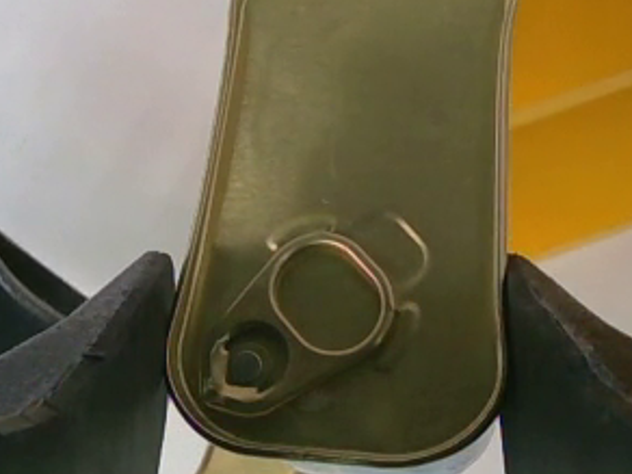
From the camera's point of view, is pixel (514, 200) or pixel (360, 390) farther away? Pixel (514, 200).
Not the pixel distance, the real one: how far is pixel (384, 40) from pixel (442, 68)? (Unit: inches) Around 0.5 inches.
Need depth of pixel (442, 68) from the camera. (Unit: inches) Around 5.8 inches.
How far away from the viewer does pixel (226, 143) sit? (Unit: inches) Around 5.8 inches.
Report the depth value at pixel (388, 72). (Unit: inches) Around 5.8 inches.
